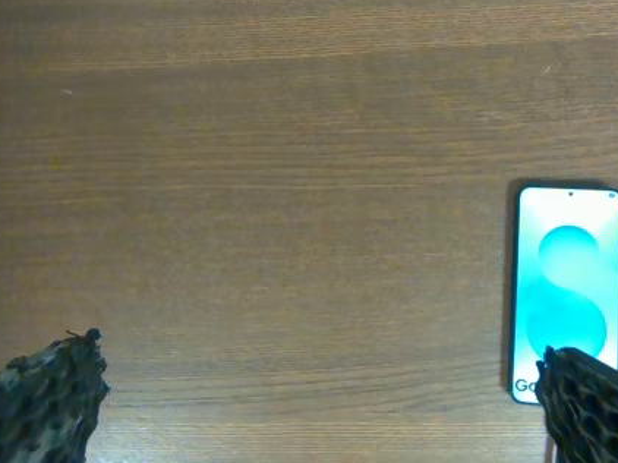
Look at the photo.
Query: Side of the phone seen at x=568, y=219 with respect to the end effector: left or right?
Result: Right.
Query: How far ahead along the tool axis is the phone seen at x=568, y=219 from the TCP? [meters]
Result: About 0.233 metres.
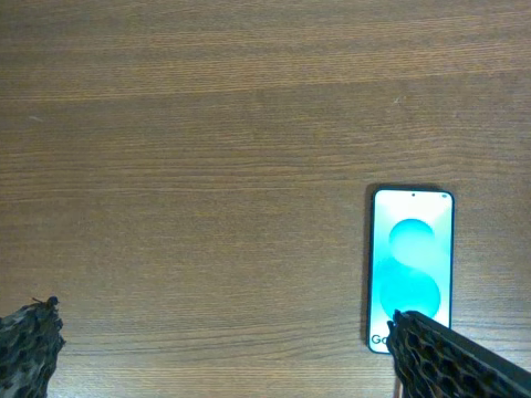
Query: Side of the phone seen at x=412, y=211 with respect to the end effector: left or right?
Result: Right.
Query: How far ahead along the tool axis is the phone seen at x=412, y=211 from the TCP? [meters]
Result: About 0.234 metres.
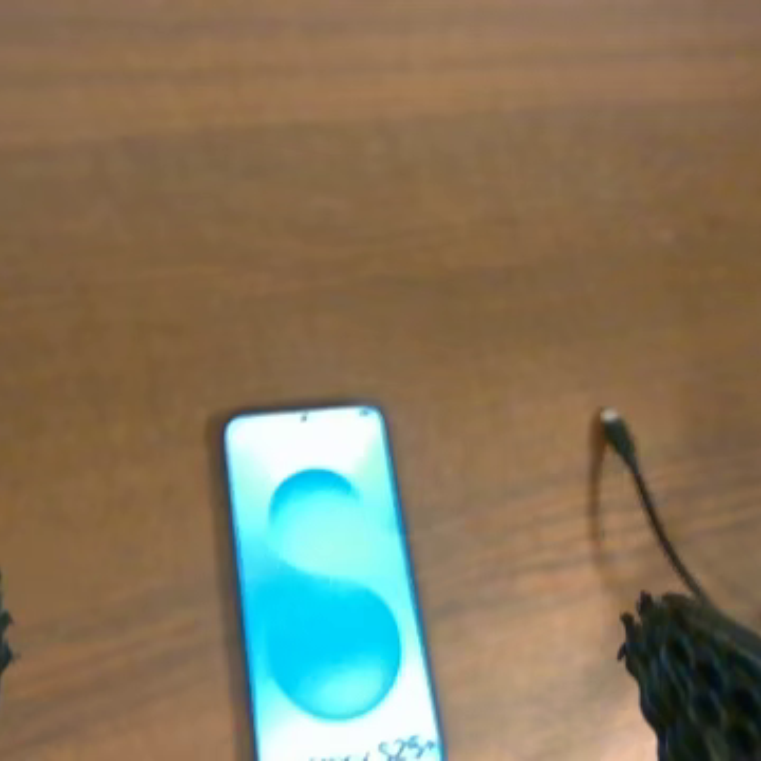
Query: How far ahead along the tool axis is the phone seen at x=337, y=656 from the TCP? [meters]
Result: About 0.133 metres.
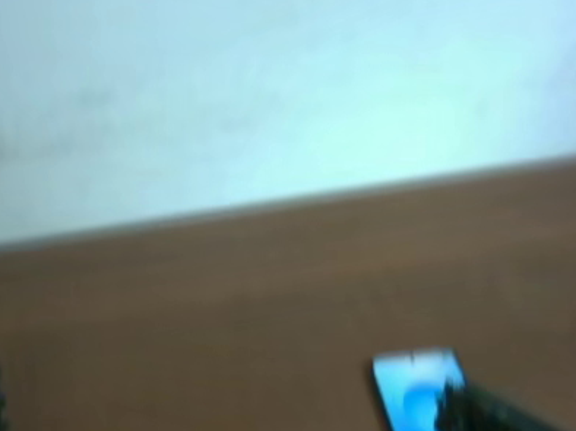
Query: How far ahead along the tool axis is the phone seen at x=412, y=374 from the TCP? [meters]
Result: About 0.230 metres.
